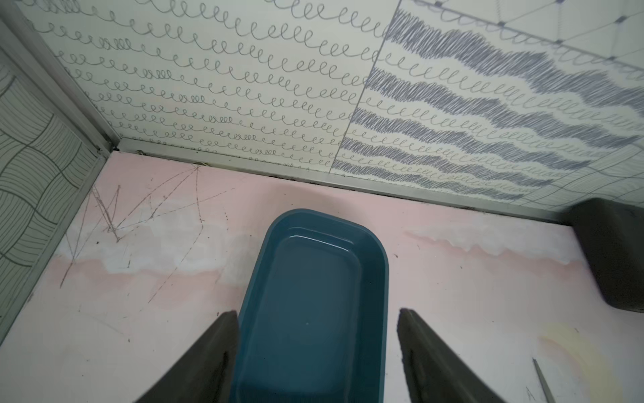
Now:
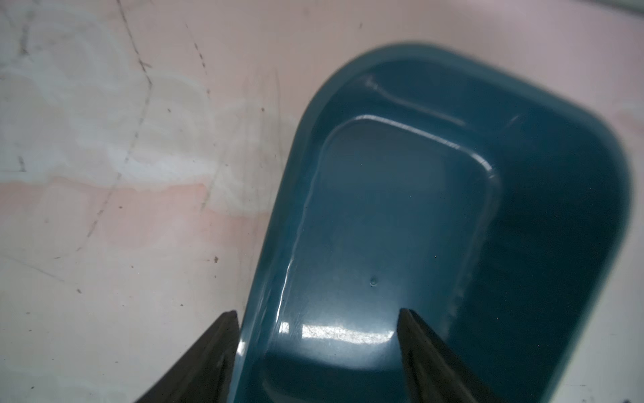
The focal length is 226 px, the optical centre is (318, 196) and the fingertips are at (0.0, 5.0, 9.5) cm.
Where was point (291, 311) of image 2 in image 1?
[259, 348]
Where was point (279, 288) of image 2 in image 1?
[252, 331]
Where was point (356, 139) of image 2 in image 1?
[293, 245]
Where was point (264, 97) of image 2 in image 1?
[251, 230]
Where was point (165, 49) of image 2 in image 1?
[211, 214]
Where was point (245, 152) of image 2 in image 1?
[241, 254]
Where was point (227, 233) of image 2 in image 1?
[226, 297]
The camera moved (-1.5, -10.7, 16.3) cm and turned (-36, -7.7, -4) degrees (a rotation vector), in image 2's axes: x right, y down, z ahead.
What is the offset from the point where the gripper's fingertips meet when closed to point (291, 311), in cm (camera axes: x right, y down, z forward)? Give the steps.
Match in image 1: (259, 348)
Lens distortion: small
Corrected for the turn = (259, 348) rotated by (36, 7.7, 4) degrees = (294, 184)
Shift in y = 184 - 311 = -127 px
Pixels from centre = 184 - 196 = -12 px
Depth = (focal length * move down - pixels from centre * move ahead) / shift = (226 * (-10.7) - (-12) * 16.3) / (-127) = (-2418.2 - (-195.6)) / (-127) = -2222.6 / (-127) = 17.5 cm
Right of the camera ≈ -2.0 cm
Down from the camera ≈ 8.3 cm
From the fingertips = (right, down, depth) - fingertips = (-2.0, 8.3, 17.5) - (0.0, 5.0, 9.5) = (-2.0, 3.3, 8.0) cm
Between the fingers? no
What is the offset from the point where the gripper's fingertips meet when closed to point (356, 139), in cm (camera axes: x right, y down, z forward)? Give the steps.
Match in image 1: (293, 245)
Lens distortion: small, but non-square pixels can throw off triangulation
Depth ≈ 15.0 cm
Right of the camera ≈ 2.5 cm
Down from the camera ≈ -3.5 cm
From the fingertips = (right, down, depth) - fingertips = (2.5, -3.5, 15.0) - (0.0, 5.0, 9.5) = (2.5, -8.5, 5.5) cm
Between the fingers? no
